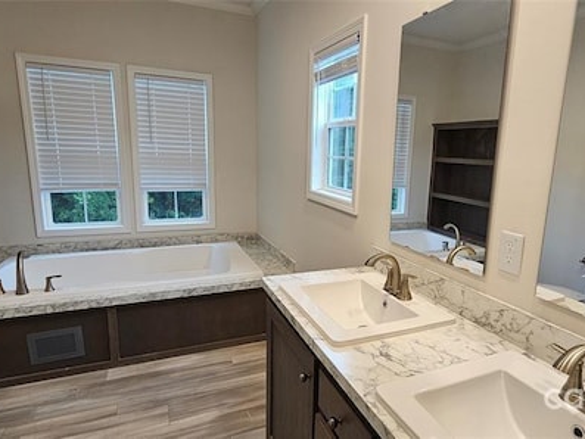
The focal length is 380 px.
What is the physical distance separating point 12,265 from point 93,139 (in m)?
1.19

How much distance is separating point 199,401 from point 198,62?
2.87 metres

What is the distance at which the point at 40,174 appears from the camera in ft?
11.2

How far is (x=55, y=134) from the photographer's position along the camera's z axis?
11.2 ft

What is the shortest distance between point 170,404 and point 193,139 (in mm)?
2372

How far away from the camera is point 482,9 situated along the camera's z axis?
1227mm

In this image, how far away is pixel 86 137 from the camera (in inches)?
137

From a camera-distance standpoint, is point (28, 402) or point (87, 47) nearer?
point (28, 402)

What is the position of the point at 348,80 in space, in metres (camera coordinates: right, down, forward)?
(0.33, -0.81, 2.17)

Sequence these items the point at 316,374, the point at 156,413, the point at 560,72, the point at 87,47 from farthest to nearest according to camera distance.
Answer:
1. the point at 87,47
2. the point at 156,413
3. the point at 316,374
4. the point at 560,72

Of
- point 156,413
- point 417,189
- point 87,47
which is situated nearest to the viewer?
point 417,189

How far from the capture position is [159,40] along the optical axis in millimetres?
3490

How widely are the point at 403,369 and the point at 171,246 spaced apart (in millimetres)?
3127

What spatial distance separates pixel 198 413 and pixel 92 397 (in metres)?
0.69

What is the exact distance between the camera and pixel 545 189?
3.36 ft

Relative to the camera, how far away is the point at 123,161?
3583mm

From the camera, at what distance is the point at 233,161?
3907 mm

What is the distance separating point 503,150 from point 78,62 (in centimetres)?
341

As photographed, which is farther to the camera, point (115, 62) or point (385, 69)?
point (115, 62)

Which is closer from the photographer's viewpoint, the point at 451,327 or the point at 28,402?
the point at 451,327

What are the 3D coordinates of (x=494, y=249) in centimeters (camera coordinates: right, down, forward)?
(68, 10, 121)

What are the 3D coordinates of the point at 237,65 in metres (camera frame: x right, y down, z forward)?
(-0.50, -1.48, 3.73)

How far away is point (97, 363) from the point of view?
8.90 feet
